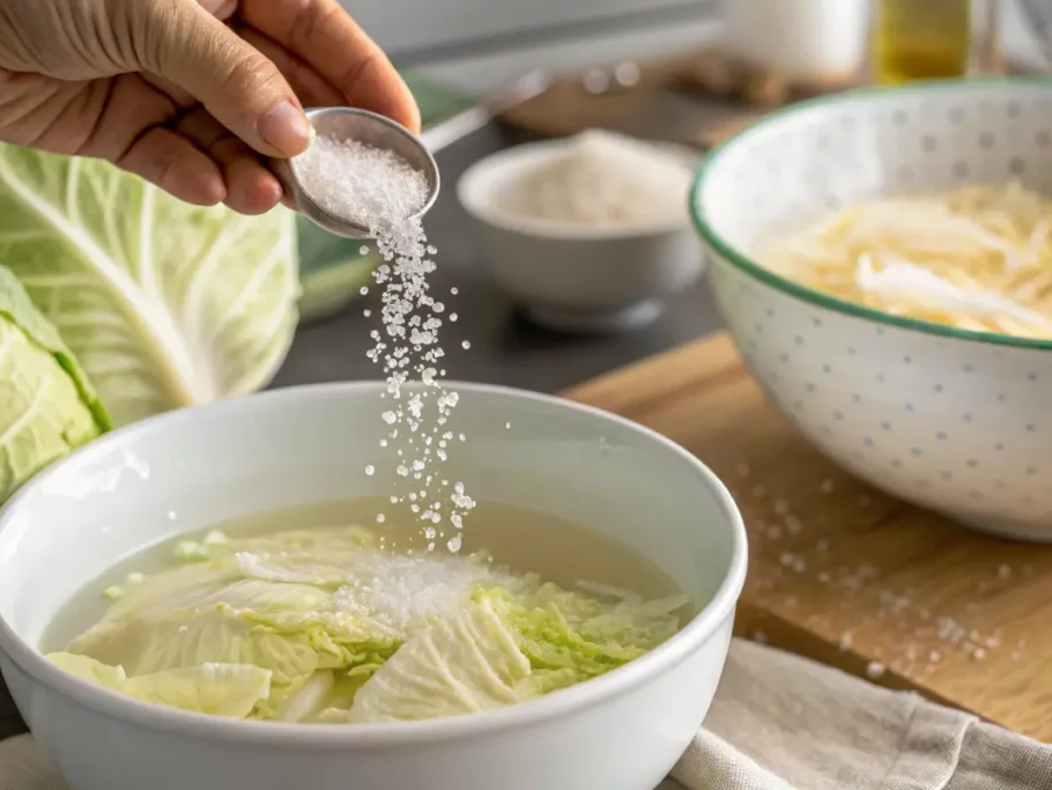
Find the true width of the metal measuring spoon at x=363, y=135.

Edge to edge, the metal measuring spoon at x=363, y=135 spans 1.6 inches.

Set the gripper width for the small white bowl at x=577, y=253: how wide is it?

The small white bowl at x=577, y=253 measures 3.6 inches across.

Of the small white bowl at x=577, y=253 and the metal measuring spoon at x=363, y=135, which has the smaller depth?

Of the metal measuring spoon at x=363, y=135 and the small white bowl at x=577, y=253, the one nearer the lens is the metal measuring spoon.

